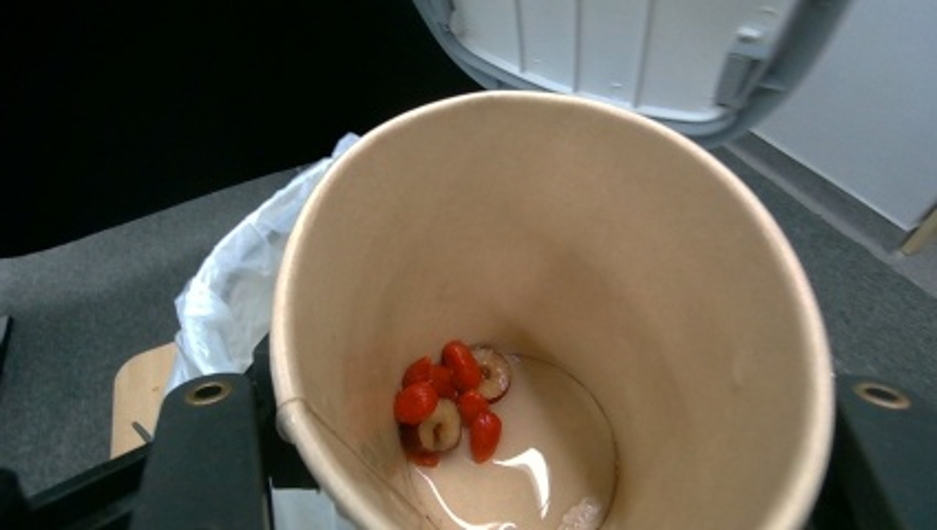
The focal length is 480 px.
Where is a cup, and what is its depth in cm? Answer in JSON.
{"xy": [553, 252], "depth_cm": 13.9}
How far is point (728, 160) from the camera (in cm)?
158.7
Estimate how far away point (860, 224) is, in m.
1.337
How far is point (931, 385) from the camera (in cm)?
103.3
